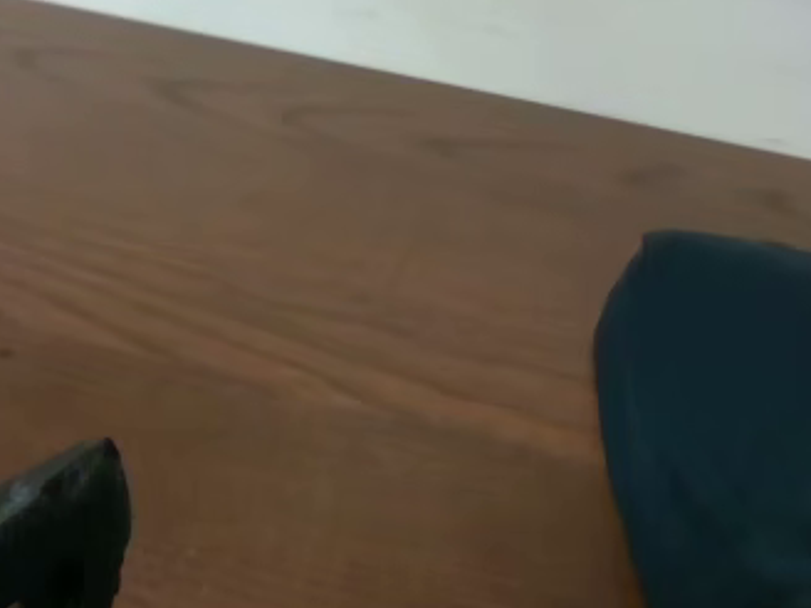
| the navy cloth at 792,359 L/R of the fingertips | Right |
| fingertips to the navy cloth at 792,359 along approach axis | 241 millimeters |
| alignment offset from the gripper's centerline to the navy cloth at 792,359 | 130 millimeters to the right, then 148 millimeters down |
